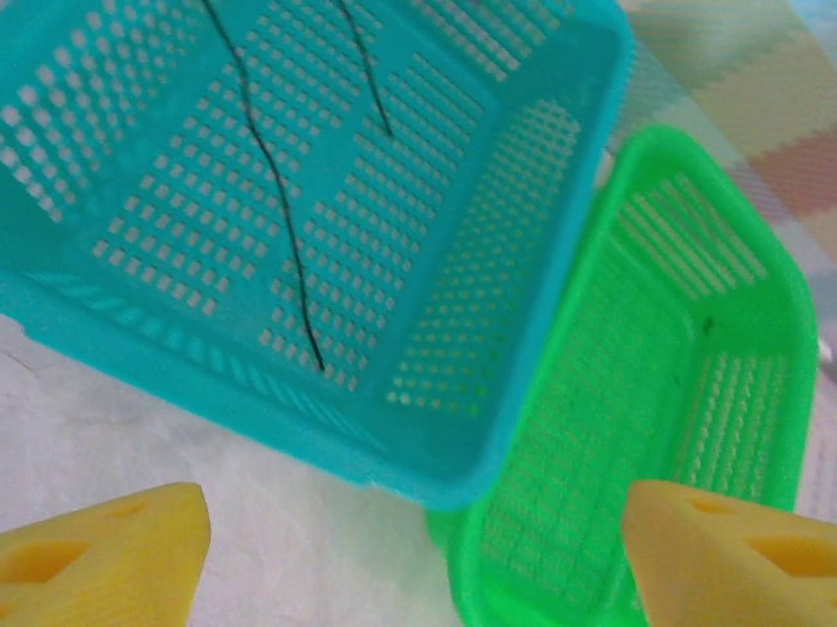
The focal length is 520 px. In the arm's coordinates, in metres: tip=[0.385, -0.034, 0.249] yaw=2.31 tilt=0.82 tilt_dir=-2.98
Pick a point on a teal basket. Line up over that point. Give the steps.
Teal basket: pixel (147, 255)
Spot straight below the gripper: (204, 452)
Offset right in the picture ≈ -0.039 m
Offset up in the picture ≈ 0.106 m
Picture right, in the arm's axes = (cos(yaw), sin(yaw)) = (cos(2.31), sin(2.31)) = (-0.674, 0.739)
Picture up, in the arm's axes = (-sin(yaw), cos(yaw)) = (-0.739, -0.674)
Move = offset right × picture right + offset up × picture up = -0.039 × (-0.674, 0.739) + 0.106 × (-0.739, -0.674) = (-0.052, -0.100) m
Goal = tip + move = (0.385, -0.034) + (-0.052, -0.100) = (0.333, -0.134) m
Distance to move = √((-0.052)² + (-0.100)²) = 0.113 m
Already lined up (within 0.02 m)? 0.113 ≥ 0.02, so no
